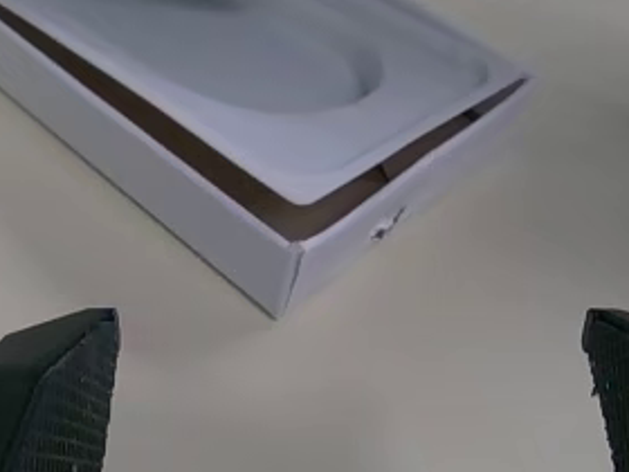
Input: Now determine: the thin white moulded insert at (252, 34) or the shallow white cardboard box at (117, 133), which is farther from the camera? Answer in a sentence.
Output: In terms of distance to the camera, between the thin white moulded insert at (252, 34) and the shallow white cardboard box at (117, 133) the larger belongs to the thin white moulded insert.
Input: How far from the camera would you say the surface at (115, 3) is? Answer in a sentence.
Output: Measured from the camera, the surface at (115, 3) is 0.230 m away.
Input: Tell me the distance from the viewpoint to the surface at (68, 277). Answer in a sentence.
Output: The estimated depth of the surface at (68, 277) from the camera is 0.176 m.
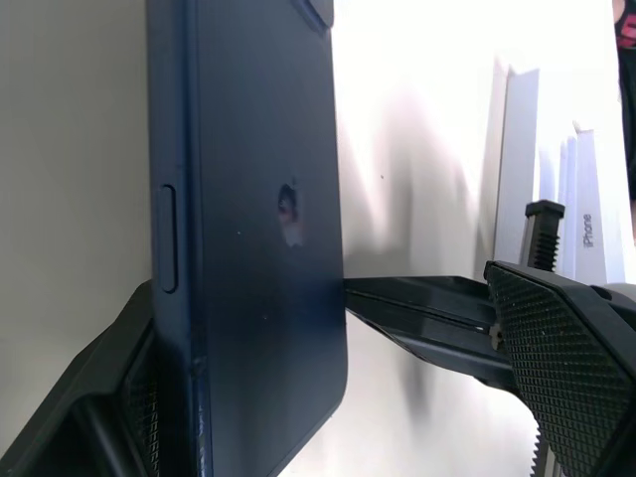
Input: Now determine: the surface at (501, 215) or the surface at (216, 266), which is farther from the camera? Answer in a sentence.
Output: In terms of distance to the camera, between the surface at (501, 215) and the surface at (216, 266) the larger belongs to the surface at (501, 215).
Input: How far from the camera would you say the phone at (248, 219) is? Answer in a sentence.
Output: Measured from the camera, the phone at (248, 219) is 0.080 m away.
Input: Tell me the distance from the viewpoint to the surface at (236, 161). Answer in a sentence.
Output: The estimated depth of the surface at (236, 161) from the camera is 0.076 m.
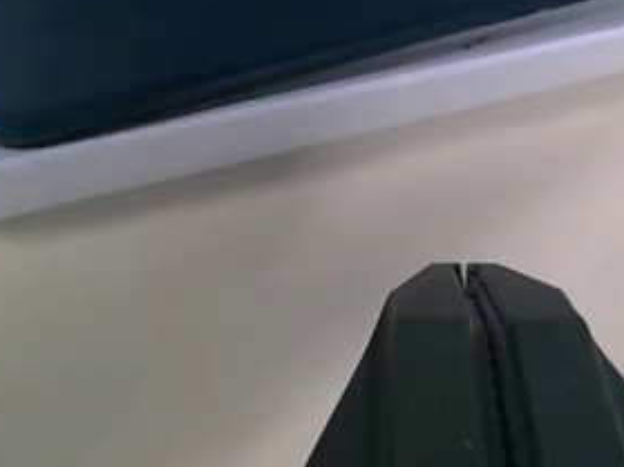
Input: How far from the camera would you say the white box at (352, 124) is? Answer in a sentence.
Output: Measured from the camera, the white box at (352, 124) is 0.164 m away.
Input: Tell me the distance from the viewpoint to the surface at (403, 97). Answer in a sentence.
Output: The estimated depth of the surface at (403, 97) from the camera is 0.161 m.
